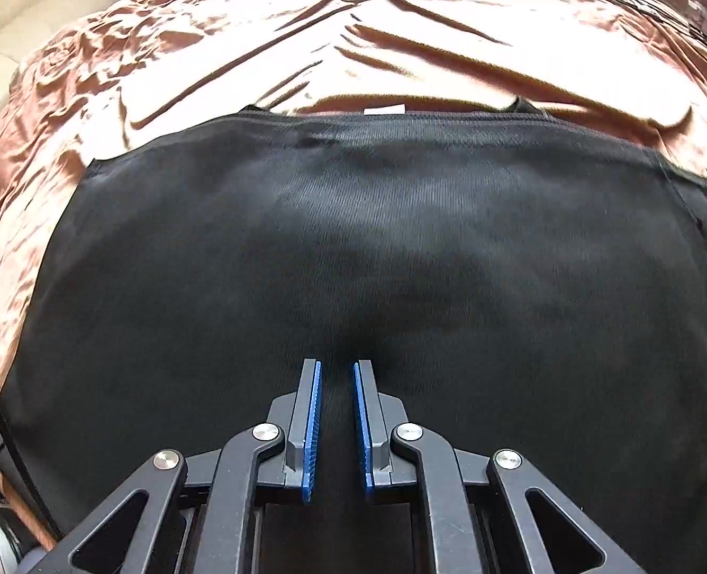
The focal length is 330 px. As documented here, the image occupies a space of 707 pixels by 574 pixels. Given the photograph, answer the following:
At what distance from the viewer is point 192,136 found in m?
0.189

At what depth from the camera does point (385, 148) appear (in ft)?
0.528

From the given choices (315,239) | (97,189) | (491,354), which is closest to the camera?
(491,354)

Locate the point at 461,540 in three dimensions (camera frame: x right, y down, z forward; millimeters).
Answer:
(20, 44, 43)

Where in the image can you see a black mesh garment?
(383, 258)

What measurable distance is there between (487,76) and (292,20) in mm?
233

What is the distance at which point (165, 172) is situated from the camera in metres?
0.177

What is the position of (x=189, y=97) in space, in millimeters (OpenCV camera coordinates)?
(-154, -182, 248)

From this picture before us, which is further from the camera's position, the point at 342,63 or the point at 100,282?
the point at 342,63

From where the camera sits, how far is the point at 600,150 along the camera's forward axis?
132 mm

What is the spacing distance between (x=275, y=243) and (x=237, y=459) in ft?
0.332

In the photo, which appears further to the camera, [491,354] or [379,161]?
[379,161]

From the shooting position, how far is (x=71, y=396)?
5.16 inches

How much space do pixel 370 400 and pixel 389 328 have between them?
0.126 ft

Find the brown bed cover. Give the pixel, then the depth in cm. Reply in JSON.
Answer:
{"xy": [351, 36], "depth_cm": 24.2}

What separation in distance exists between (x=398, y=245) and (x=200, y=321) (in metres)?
0.094

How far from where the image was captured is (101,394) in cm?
13.1

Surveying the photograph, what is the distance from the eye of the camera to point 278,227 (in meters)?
0.150

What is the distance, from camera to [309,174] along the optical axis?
0.530 ft
